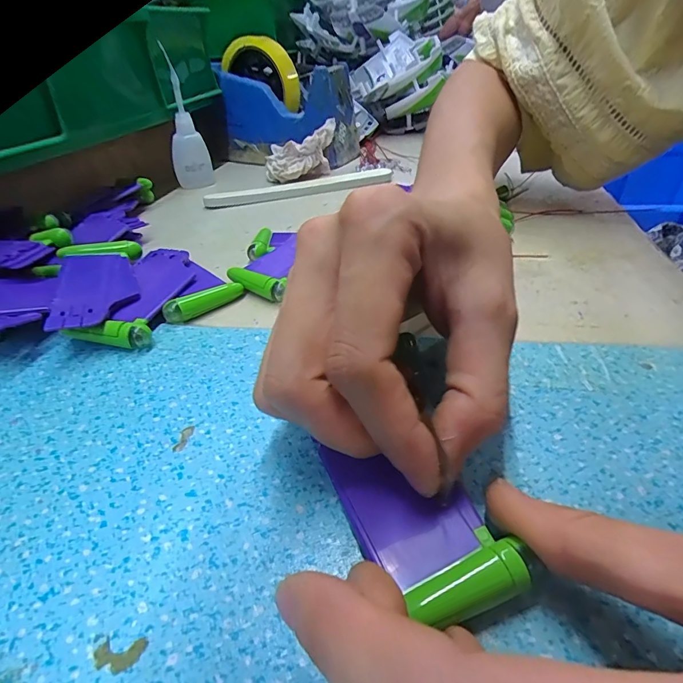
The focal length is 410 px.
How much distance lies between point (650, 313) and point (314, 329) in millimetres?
182

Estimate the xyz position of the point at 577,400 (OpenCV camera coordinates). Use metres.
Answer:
(0.091, 0.023, 0.158)

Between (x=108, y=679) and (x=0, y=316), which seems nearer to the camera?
(x=108, y=679)

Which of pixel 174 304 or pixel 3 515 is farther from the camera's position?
pixel 174 304

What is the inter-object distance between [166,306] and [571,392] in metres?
0.191

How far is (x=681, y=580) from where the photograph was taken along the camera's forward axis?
0.260 ft

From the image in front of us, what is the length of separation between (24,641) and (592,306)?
25.4 centimetres

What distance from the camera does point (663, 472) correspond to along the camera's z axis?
0.129 metres

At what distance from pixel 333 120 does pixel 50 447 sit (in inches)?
15.24

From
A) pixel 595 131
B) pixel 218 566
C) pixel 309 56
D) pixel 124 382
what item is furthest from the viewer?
pixel 309 56

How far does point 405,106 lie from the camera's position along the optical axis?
541mm

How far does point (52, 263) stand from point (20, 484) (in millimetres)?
148

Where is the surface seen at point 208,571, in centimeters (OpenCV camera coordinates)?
(-3.7, 6.5, 11.5)

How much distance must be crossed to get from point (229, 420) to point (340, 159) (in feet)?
1.225

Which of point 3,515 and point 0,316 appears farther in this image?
point 0,316

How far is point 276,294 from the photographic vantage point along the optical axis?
22.4cm

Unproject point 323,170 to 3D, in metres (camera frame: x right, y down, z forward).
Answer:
(-0.019, -0.177, 0.421)

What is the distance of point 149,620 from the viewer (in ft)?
0.345

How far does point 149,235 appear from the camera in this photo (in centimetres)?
30.7

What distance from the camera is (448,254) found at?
0.125 meters

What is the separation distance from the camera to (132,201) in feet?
1.128

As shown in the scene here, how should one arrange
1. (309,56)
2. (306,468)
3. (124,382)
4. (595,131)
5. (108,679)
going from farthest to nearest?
1. (309,56)
2. (595,131)
3. (124,382)
4. (306,468)
5. (108,679)

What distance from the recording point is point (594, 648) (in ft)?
0.318
